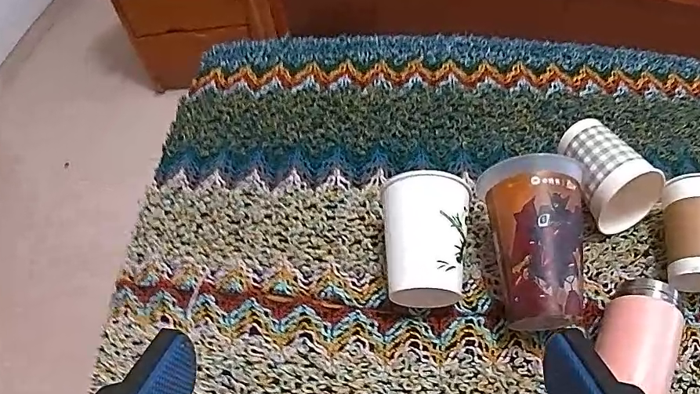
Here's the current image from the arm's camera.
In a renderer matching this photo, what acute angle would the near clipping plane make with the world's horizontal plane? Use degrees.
~35°.
